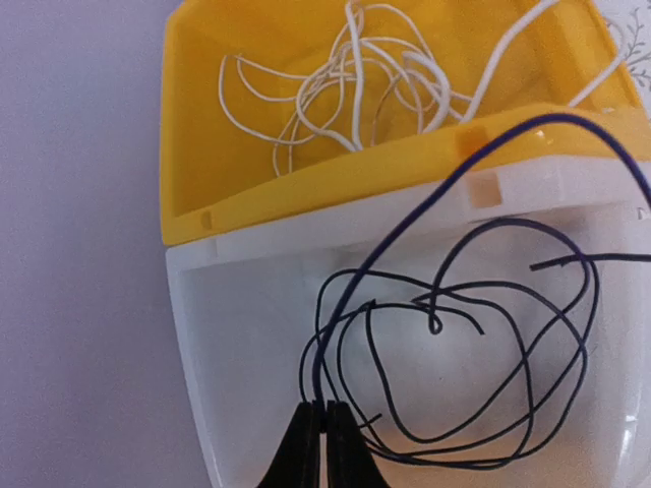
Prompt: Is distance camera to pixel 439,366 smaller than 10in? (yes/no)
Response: yes

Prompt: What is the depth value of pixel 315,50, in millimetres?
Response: ~176mm

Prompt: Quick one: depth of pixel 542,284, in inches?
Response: ~4.7in

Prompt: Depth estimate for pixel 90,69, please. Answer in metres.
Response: ~0.208m

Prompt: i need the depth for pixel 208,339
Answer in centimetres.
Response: ~13.2cm

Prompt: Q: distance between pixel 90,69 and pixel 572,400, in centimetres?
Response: ~36.5cm

